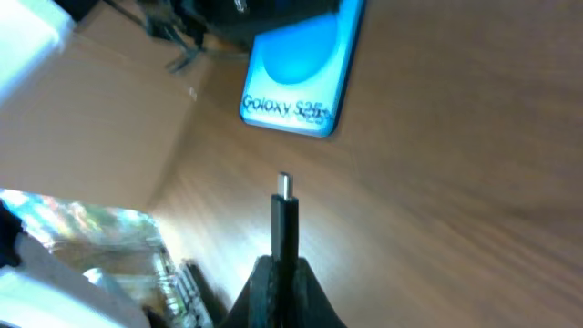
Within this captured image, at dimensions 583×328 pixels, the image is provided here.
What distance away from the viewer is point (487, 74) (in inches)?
12.27

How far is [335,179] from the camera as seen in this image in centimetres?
41.7

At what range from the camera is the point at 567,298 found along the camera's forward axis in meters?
0.227

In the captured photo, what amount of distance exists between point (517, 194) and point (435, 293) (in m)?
0.121

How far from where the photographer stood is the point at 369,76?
42.5 centimetres

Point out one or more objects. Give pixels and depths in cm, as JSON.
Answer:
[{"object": "phone", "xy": [296, 69], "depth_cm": 18.3}]

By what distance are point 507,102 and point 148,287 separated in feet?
8.019

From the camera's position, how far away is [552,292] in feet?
0.763

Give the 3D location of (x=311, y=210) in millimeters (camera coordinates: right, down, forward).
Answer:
(34, 69, 434)

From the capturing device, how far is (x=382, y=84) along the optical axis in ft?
1.331

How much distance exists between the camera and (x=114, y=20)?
706 mm

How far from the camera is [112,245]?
2502mm

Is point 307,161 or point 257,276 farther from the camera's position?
point 307,161

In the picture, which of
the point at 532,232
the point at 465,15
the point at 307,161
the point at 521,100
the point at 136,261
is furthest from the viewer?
the point at 136,261

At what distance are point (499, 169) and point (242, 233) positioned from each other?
40.0 centimetres

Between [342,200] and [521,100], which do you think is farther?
[342,200]

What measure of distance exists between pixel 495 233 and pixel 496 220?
0.039 ft

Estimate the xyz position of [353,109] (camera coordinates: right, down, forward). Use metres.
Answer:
(0.094, -0.077, 0.429)
